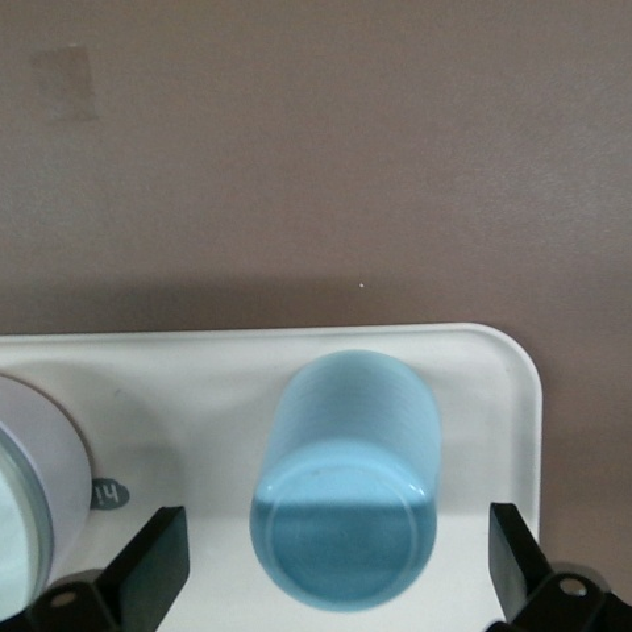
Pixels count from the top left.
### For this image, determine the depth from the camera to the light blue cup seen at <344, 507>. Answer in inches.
roughly 5.7 inches

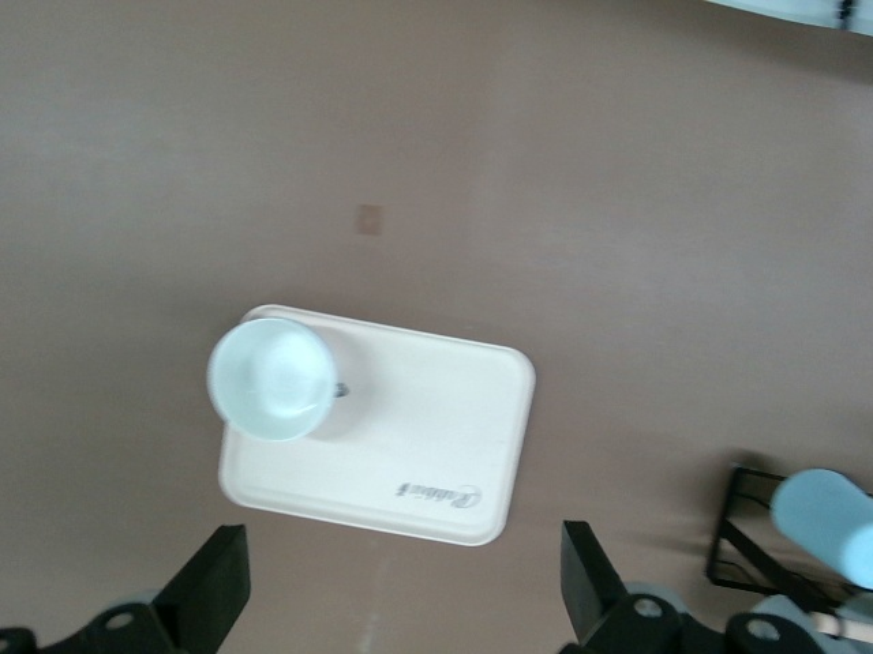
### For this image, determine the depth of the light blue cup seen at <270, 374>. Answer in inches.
roughly 21.2 inches

